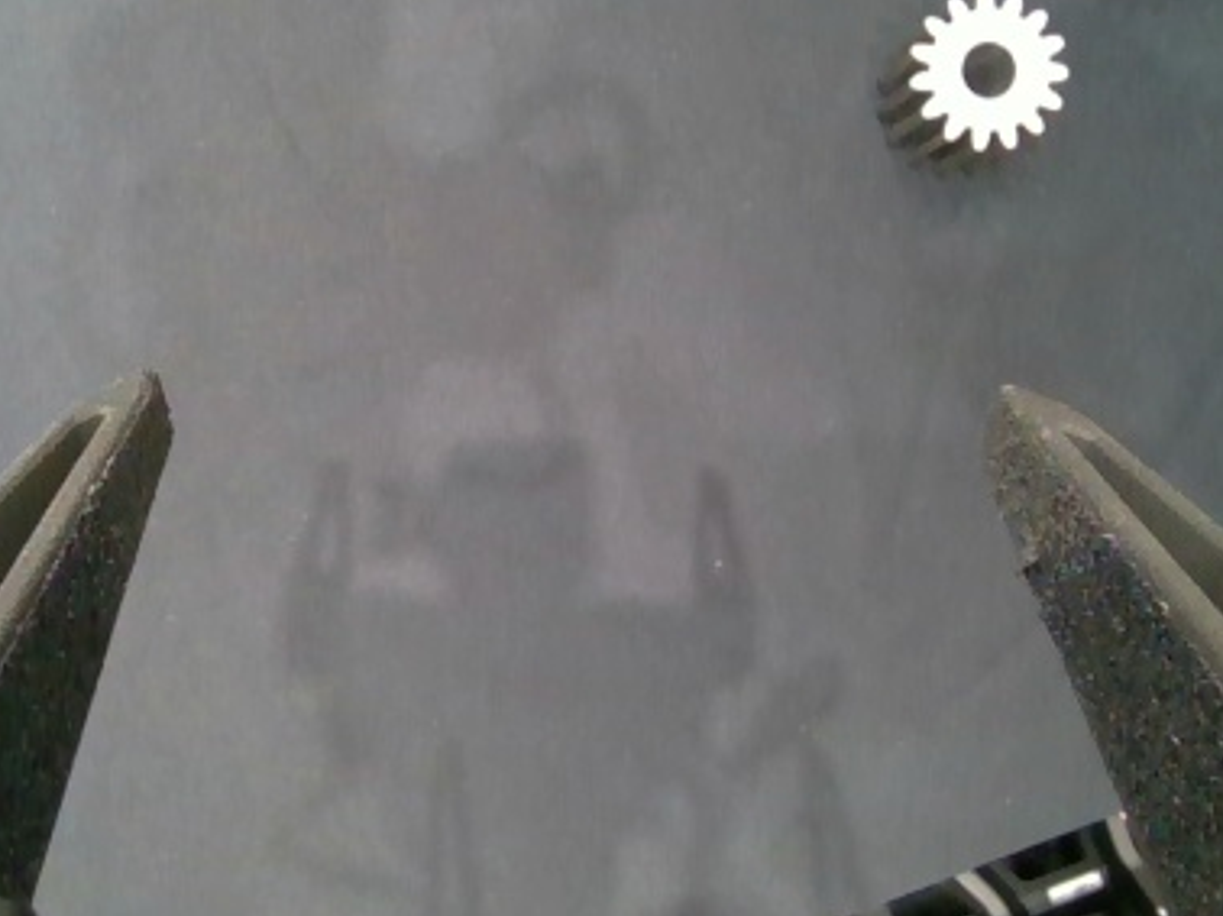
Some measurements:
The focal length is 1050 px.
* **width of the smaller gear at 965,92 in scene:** 4.0 cm
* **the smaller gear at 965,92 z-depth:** 28.0 cm
